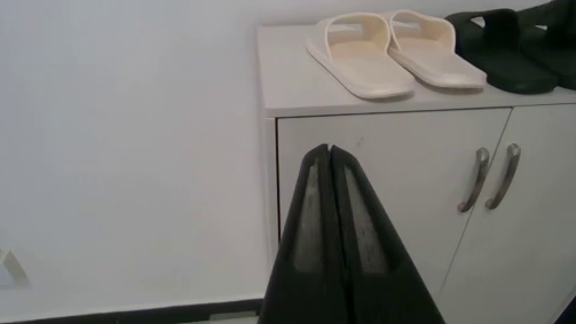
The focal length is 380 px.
**Question:** If I'm looking through this camera, how far away is point (181,226)? Roughly is fine.
**Answer:** 727 millimetres

**Question:** Camera-wise, point (511,77) or point (75,44), which is closer?
**Answer:** Point (511,77)

**Question:** Is point (503,141) or point (228,196) the nearer one?
**Answer:** Point (503,141)

